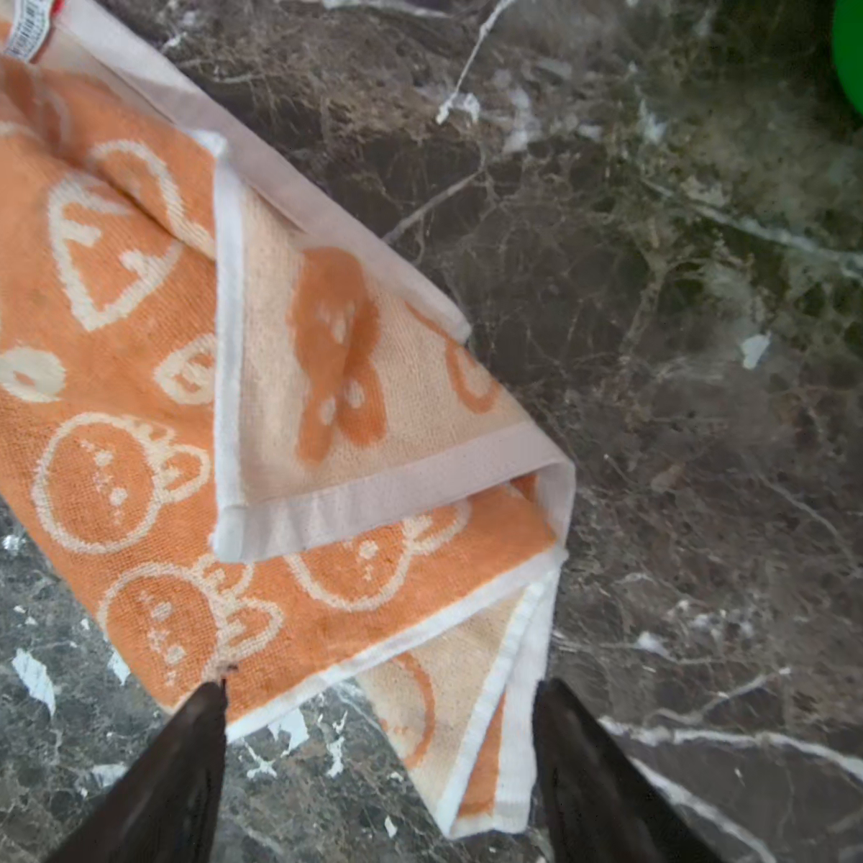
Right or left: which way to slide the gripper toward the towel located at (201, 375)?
From what I can see, left.
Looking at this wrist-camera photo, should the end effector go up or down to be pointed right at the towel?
The gripper should go up.
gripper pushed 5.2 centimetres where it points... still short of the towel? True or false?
True.
